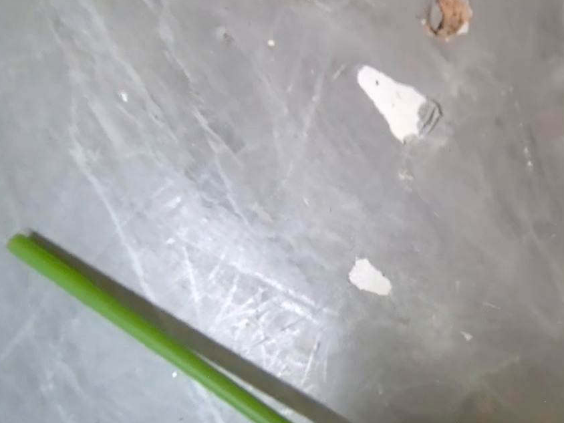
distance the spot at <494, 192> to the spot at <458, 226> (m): 0.011
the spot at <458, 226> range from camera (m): 0.098
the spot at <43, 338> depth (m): 0.128
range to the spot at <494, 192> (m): 0.095
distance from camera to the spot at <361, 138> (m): 0.104
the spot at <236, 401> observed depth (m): 0.114
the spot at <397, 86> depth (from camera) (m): 0.102
